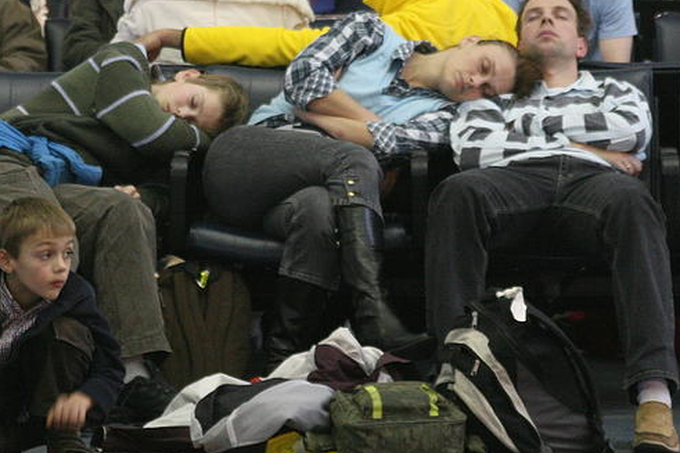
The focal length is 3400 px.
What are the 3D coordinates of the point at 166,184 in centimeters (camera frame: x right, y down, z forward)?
(-49, -12, 953)

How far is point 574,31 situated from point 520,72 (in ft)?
0.86

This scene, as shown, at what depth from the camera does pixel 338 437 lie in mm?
7863

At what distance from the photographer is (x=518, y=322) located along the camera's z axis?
8.18 meters

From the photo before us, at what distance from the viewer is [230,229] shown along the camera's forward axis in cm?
928

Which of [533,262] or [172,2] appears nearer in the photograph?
[533,262]

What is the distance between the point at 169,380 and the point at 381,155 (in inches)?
35.2

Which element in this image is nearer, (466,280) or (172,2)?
(466,280)

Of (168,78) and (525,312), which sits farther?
(168,78)

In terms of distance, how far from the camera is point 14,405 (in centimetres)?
790

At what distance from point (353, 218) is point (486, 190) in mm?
366

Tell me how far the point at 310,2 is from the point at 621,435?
200 inches

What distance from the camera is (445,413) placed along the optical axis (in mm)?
7876

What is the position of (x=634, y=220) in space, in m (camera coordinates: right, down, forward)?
(0.74, -0.01, 8.54)

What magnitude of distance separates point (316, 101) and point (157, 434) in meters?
1.70

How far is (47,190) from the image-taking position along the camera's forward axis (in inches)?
349

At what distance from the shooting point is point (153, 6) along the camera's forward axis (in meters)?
10.8

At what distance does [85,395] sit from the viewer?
774cm

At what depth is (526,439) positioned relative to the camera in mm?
7919

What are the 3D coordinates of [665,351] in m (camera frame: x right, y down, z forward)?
(0.79, 0.30, 8.30)

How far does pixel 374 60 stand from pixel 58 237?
2314 mm
